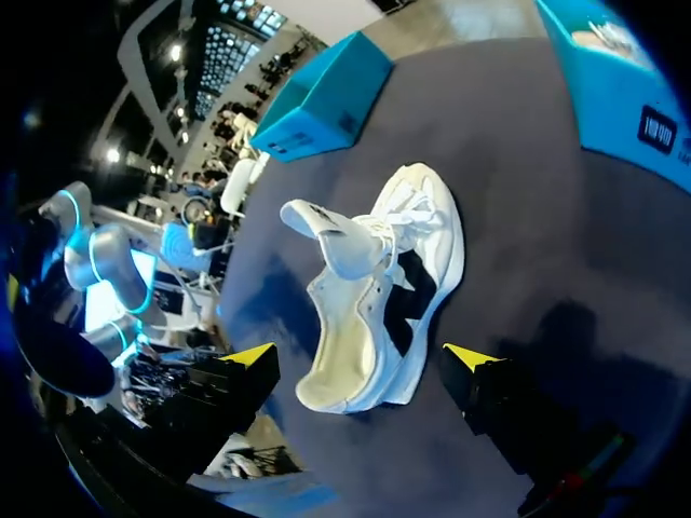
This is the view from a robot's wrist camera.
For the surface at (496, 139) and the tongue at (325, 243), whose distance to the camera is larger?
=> The surface at (496, 139) lies farther out.
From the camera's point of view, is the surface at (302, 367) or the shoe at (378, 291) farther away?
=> I think the surface at (302, 367).
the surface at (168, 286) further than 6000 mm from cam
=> no
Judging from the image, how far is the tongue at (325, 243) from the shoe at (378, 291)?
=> They're about 66 mm apart.
